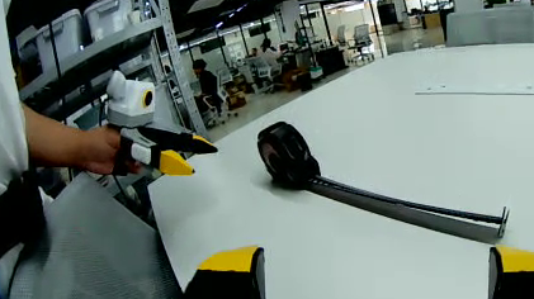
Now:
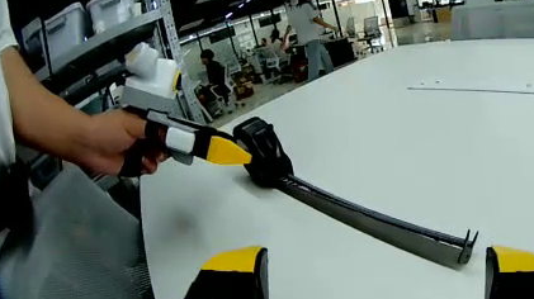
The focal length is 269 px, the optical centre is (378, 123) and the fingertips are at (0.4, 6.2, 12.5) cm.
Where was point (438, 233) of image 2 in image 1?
[475, 214]
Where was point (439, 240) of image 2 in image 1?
[477, 220]
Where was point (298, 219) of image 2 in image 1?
[333, 216]
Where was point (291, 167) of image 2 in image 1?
[318, 169]
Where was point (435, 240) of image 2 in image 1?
[473, 220]
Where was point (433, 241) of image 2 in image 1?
[470, 222]
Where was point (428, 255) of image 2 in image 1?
[467, 234]
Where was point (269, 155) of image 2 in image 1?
[298, 157]
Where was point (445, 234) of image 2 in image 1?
[482, 215]
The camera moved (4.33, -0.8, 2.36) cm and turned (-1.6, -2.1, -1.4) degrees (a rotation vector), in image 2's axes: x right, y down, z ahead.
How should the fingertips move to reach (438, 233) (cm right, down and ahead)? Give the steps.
Match in image 1: (475, 214)
Lens distortion: too large to triangulate
Estimated depth ≈ 18.7 cm
Right of the camera ≈ 4.5 cm
Down from the camera ≈ 8.3 cm
From the fingertips = (right, down, depth) - fingertips = (4.5, 8.3, 18.7) - (0.4, 6.2, 12.5) = (4.1, 2.1, 6.2) cm
Between the fingers? no
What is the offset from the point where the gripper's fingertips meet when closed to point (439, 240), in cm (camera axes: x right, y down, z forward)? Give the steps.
Match in image 1: (477, 220)
Lens distortion: too large to triangulate
Estimated depth ≈ 17.9 cm
Right of the camera ≈ 4.4 cm
Down from the camera ≈ 8.5 cm
From the fingertips = (right, down, depth) - fingertips = (4.4, 8.5, 17.9) - (0.4, 6.2, 12.5) = (4.0, 2.3, 5.4) cm
Between the fingers? no
